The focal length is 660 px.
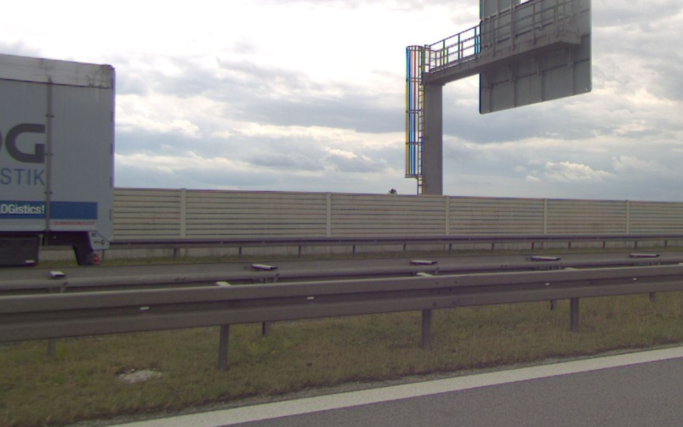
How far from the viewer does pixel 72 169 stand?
12.3 metres

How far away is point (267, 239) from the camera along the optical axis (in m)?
21.6

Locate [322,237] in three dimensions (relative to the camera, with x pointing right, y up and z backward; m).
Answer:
(-0.58, -0.76, -22.35)

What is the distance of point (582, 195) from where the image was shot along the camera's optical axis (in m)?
28.6

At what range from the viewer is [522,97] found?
74.6 feet

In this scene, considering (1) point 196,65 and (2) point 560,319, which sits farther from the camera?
(1) point 196,65

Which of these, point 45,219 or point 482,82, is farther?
point 482,82

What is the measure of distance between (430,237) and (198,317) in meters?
19.2

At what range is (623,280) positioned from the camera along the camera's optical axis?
7.21 meters

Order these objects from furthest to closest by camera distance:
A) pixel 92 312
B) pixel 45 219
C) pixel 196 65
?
pixel 196 65
pixel 45 219
pixel 92 312

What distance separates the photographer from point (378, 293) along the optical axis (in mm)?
5952

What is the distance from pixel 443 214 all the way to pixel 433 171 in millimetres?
2280

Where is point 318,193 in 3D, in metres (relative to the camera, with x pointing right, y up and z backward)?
(-0.77, 0.69, -23.60)

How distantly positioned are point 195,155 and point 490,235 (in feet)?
48.7

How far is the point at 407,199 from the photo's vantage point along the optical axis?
82.2 ft

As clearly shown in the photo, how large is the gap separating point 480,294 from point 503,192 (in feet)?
69.9

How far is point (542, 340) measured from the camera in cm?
649

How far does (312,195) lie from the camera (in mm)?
23594

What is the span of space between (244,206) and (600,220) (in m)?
16.4

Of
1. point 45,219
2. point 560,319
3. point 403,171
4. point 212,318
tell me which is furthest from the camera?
point 403,171

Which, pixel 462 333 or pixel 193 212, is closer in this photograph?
pixel 462 333

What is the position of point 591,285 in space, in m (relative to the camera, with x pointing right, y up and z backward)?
(2.74, -0.76, -7.02)

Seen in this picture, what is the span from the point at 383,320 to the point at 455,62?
18814 millimetres
